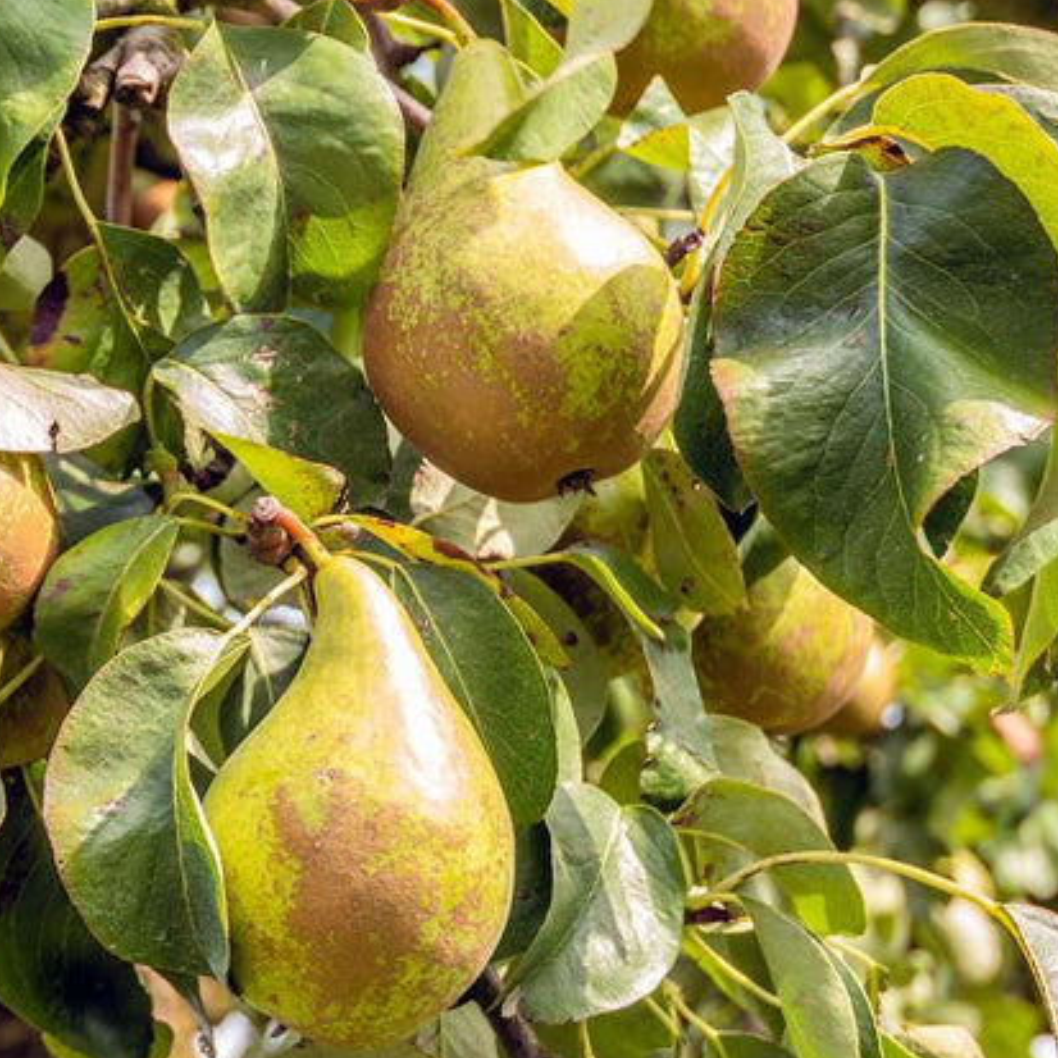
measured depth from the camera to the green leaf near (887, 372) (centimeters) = 70
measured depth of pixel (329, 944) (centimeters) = 67
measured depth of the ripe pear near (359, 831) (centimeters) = 67
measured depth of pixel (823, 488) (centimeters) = 69
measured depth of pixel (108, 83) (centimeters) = 82
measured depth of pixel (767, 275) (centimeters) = 71
